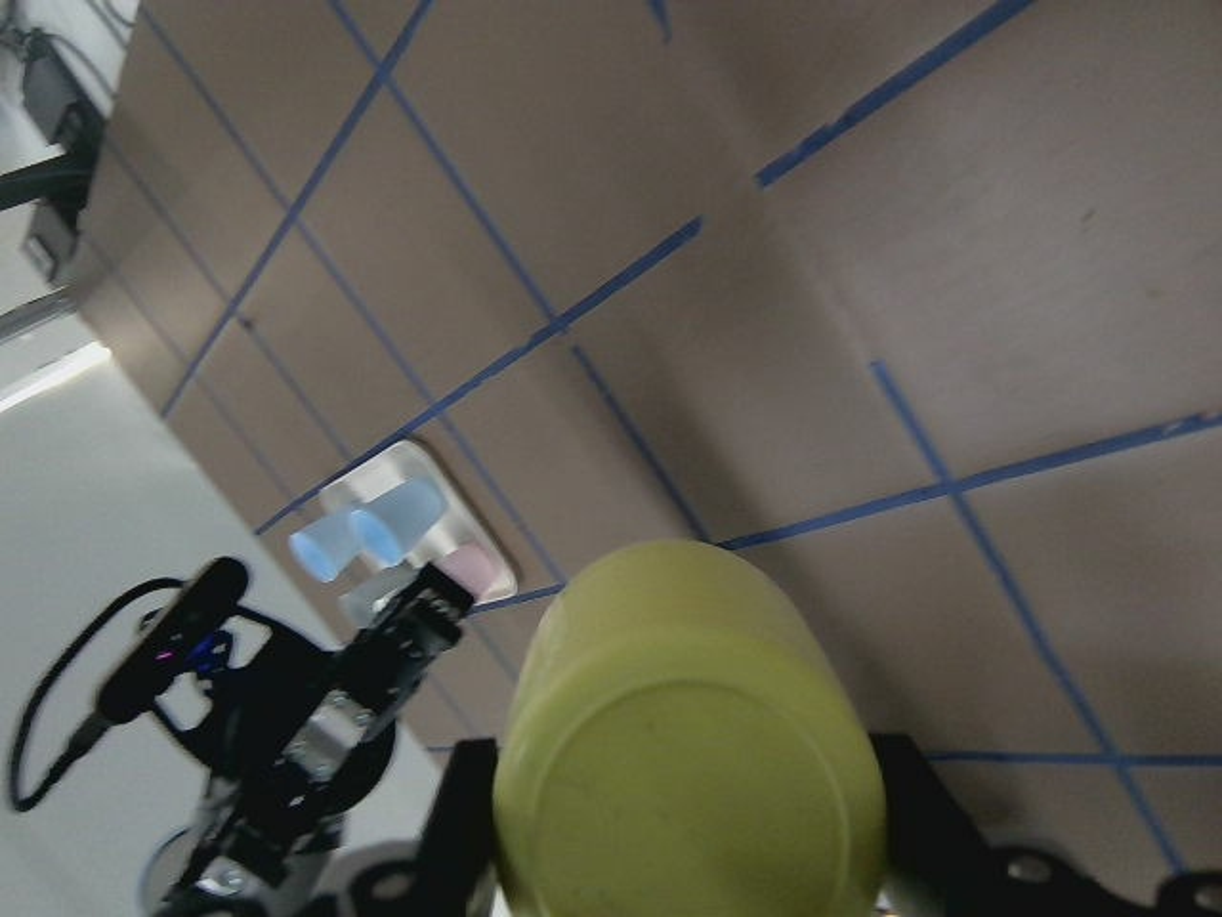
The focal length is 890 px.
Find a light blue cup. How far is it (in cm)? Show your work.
Position in the image: (392, 524)
Opposite edges: (364, 548), (430, 482)
Apparent span = sqrt((430 - 364)**2 + (548 - 482)**2) = 93 px
Physical span ~ 10.6 cm
Distance from the camera = focal length * physical span / apparent span = 890 * 10.6 / 93 = 101.4 cm
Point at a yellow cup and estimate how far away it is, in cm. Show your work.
Position in the image: (690, 768)
Opposite edges: (508, 728), (862, 728)
Apparent span = 862 - 508 = 354 px
Physical span ~ 5.4 cm
Distance from the camera = focal length * physical span / apparent span = 890 * 5.4 / 354 = 13.6 cm
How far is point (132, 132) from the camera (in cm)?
98.2
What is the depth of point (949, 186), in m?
0.487
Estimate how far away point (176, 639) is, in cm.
38.2
